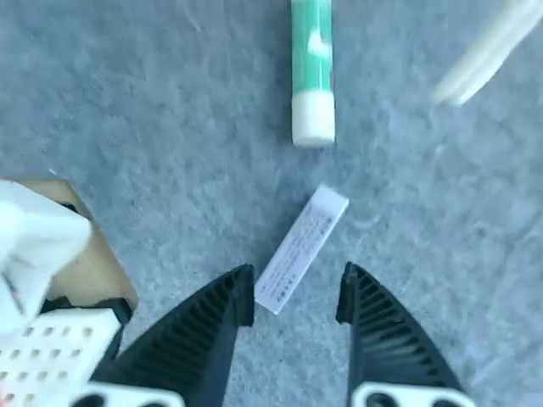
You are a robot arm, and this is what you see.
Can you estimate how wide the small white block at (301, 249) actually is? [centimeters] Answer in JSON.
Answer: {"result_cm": 1.6}
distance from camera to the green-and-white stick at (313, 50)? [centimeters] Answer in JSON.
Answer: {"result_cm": 17.8}
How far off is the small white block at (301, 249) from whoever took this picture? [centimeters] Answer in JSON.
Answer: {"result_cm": 16.9}
